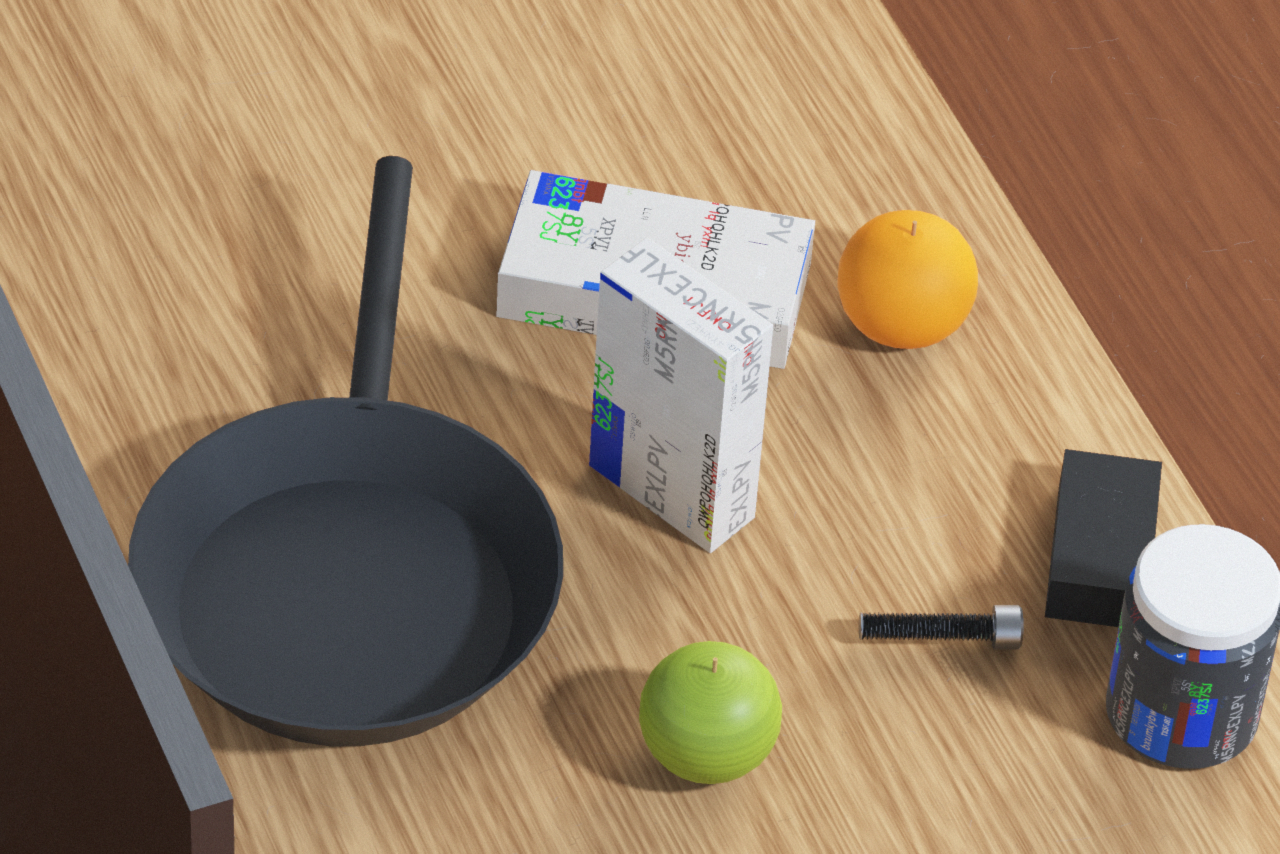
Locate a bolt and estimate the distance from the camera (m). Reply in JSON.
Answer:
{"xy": [948, 626], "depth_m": 2.809}

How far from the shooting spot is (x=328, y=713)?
2.764 meters

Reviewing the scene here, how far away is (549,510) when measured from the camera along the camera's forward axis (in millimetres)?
2814

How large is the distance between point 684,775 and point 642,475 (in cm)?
21.3

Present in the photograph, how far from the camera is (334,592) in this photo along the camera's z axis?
2821mm

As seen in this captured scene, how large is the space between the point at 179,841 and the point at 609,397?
0.643 m

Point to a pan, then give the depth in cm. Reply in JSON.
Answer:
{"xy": [349, 547], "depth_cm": 284.4}

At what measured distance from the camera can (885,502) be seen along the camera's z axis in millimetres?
2889

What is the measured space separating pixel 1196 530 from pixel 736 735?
27.3 centimetres

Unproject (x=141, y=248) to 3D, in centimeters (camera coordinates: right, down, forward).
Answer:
(-29.5, -10.6, 299.5)

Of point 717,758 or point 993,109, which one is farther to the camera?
point 993,109

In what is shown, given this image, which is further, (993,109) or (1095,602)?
(993,109)

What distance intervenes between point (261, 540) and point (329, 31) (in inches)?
16.44

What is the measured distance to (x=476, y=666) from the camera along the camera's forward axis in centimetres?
279.1

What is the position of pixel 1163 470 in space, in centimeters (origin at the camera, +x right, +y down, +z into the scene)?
(30.2, 2.5, 291.5)

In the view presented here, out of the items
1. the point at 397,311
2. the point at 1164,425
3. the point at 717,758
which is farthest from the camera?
the point at 1164,425

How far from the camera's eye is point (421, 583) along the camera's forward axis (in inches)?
111.36

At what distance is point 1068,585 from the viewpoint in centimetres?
281.5

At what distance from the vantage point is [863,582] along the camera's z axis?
9.347ft
